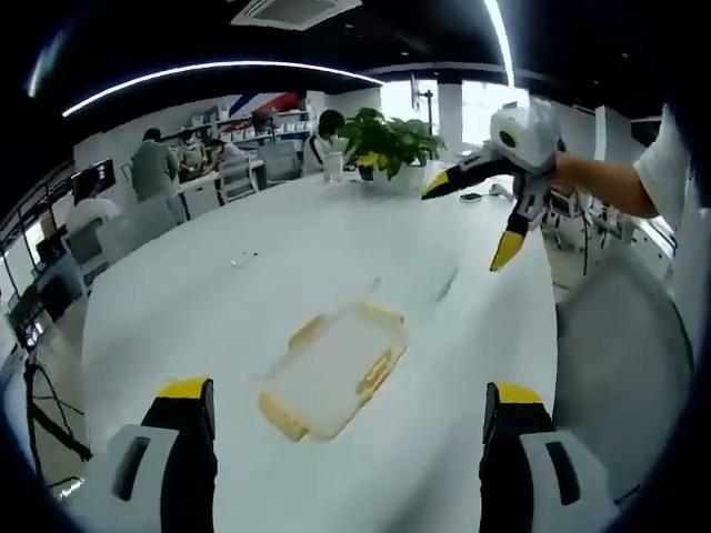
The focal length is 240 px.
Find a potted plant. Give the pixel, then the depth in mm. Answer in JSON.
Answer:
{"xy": [389, 142], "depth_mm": 693}

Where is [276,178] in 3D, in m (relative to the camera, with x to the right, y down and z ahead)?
(-0.892, -1.144, 2.516)

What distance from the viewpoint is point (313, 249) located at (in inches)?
19.67

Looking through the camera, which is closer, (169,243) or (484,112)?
(169,243)

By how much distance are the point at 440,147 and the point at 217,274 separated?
814 mm

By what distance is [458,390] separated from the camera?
0.709 feet

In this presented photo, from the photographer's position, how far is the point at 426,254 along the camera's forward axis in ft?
1.496

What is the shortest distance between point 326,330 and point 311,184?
93.8 cm

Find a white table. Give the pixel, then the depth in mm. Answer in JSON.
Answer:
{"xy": [444, 444], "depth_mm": 168}

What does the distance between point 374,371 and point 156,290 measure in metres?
0.521

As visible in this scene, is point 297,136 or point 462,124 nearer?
point 462,124

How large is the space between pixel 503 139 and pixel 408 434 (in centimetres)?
32.0

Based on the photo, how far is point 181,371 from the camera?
24.3 cm

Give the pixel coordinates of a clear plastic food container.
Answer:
(333, 372)

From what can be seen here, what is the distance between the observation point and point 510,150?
0.617ft

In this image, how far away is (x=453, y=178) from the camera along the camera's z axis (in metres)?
0.266

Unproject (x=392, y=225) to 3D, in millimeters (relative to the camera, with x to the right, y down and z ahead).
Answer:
(105, -125, 587)

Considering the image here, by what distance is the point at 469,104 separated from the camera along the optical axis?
12.920 ft

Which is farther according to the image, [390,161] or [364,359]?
[390,161]

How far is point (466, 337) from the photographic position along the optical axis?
0.277m
